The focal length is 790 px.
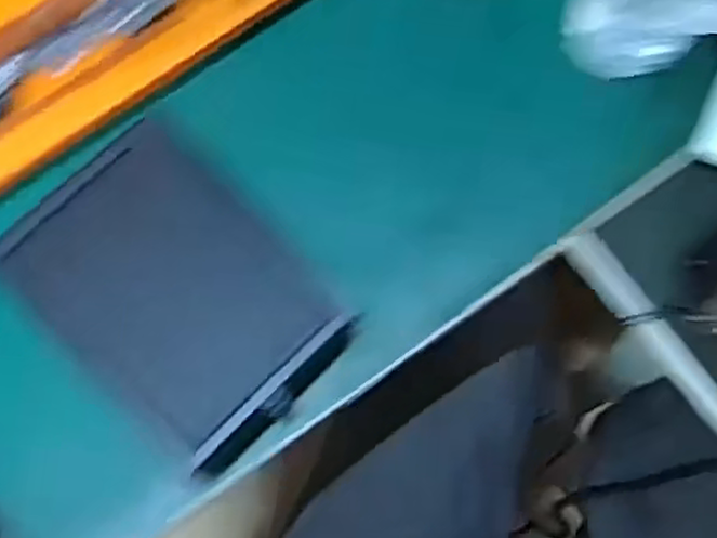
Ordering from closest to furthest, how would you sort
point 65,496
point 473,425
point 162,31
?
point 65,496 < point 162,31 < point 473,425

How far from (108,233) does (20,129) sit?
0.229 feet

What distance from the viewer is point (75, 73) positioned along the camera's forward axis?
42.9 centimetres

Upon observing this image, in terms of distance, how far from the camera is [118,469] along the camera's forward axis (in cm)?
40.1

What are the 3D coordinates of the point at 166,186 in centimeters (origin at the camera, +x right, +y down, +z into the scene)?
(-10.4, -4.4, 43.4)

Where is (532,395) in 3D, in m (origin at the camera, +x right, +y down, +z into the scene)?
(0.121, 0.089, 0.548)

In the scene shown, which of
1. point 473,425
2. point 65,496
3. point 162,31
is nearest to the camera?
point 65,496

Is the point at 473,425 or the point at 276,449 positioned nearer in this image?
the point at 276,449

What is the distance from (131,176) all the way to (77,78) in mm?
58

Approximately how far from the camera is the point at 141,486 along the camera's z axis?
39.9 cm

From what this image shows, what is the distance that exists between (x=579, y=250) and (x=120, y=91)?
26.3 cm

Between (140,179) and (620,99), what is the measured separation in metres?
0.278

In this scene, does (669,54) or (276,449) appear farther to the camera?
(669,54)

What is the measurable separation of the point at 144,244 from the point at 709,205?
0.302 m

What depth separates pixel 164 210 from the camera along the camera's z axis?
1.416 ft

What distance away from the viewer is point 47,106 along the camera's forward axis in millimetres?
427

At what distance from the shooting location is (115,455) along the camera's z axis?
15.83 inches

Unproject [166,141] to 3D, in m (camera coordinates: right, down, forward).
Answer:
(-0.105, -0.069, 0.442)

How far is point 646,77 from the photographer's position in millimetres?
471

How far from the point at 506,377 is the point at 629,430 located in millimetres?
141

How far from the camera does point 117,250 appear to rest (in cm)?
42.7

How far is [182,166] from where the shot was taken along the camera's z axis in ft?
1.434
